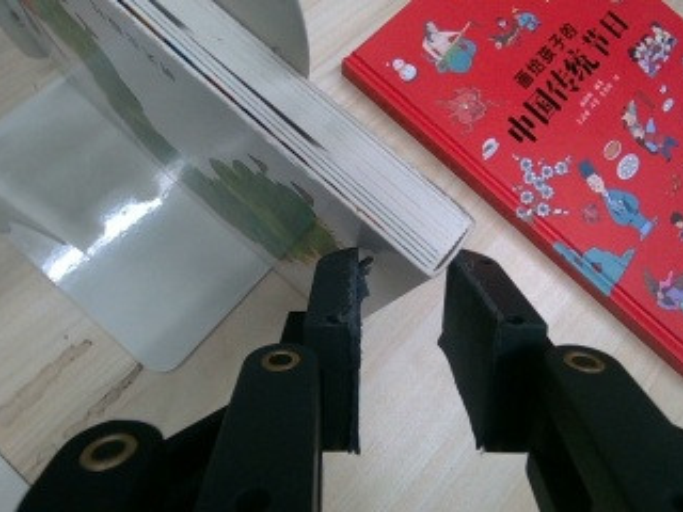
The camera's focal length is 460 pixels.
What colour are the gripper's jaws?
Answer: The gripper's jaws are black.
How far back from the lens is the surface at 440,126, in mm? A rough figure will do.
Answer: approx. 231mm
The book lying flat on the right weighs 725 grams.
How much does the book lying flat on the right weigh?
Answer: 725 grams
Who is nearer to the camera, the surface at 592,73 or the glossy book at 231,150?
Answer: the glossy book at 231,150
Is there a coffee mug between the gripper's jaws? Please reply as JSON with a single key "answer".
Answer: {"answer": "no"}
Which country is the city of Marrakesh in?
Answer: Marrakesh is in Morocco.
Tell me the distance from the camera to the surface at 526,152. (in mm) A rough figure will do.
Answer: approx. 232mm
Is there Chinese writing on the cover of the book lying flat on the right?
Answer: Yes, Chinese characters are printed on its cover.
